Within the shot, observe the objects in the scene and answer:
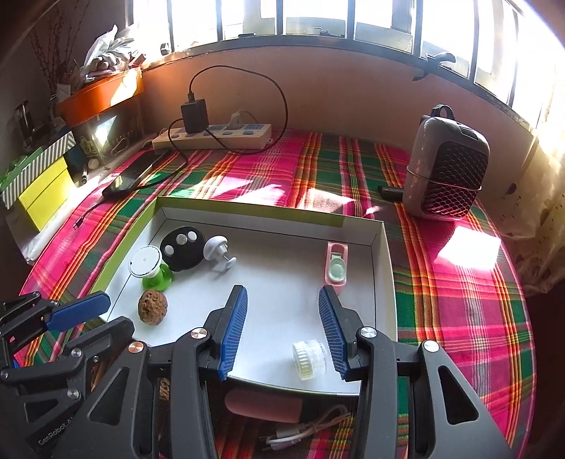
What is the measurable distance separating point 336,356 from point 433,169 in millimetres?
218

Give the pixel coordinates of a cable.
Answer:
[304, 433]

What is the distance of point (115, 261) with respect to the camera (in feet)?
0.527

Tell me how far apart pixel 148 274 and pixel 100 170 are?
442 mm

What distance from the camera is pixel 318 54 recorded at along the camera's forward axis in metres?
0.308

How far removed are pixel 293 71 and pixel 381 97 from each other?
7.25 inches

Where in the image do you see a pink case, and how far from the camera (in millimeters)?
[263, 404], 101 millimeters

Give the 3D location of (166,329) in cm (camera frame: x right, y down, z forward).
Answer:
(-9.5, 7.7, 15.1)

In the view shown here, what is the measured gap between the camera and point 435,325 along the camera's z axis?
0.149 metres

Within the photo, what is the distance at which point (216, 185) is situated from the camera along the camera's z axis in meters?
0.282

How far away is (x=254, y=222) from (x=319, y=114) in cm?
32.8

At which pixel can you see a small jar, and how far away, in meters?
[308, 359], 0.116 meters

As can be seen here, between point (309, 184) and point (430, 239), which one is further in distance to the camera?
point (309, 184)

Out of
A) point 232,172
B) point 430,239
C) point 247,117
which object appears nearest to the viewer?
point 430,239

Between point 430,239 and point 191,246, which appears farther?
point 430,239

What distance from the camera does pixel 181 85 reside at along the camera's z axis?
15.72 inches

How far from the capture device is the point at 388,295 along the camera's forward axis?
14.4 cm

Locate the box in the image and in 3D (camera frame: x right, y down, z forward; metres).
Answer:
(383, 268), at (0.085, 0.026, 0.165)

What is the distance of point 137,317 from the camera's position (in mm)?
154

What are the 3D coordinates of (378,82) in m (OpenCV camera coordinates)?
(0.192, -0.303, 0.315)

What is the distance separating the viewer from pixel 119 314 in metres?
0.154
